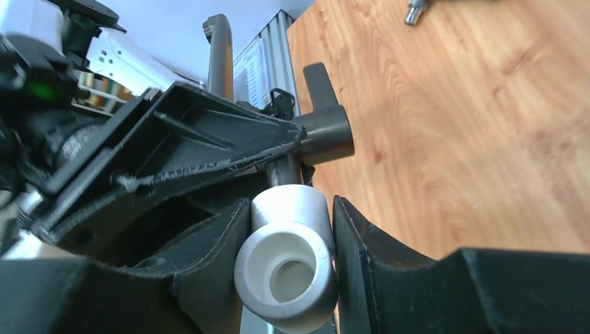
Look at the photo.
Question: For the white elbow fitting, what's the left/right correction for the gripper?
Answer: It comes to 3 mm right.

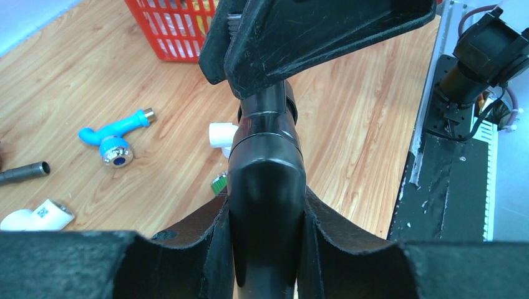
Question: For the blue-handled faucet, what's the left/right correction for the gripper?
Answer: It comes to 222 mm left.

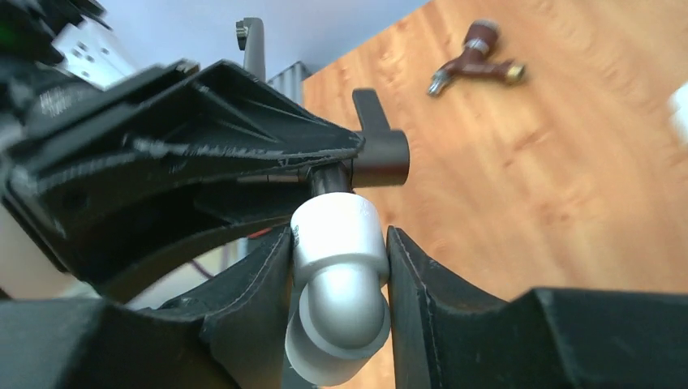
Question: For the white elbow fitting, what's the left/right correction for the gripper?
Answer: It comes to 5 mm right.

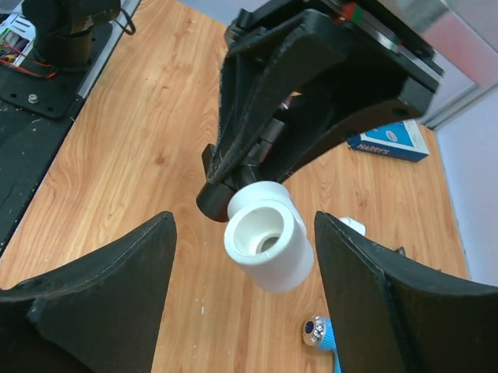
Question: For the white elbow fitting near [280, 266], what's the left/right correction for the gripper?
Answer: It comes to 20 mm right.

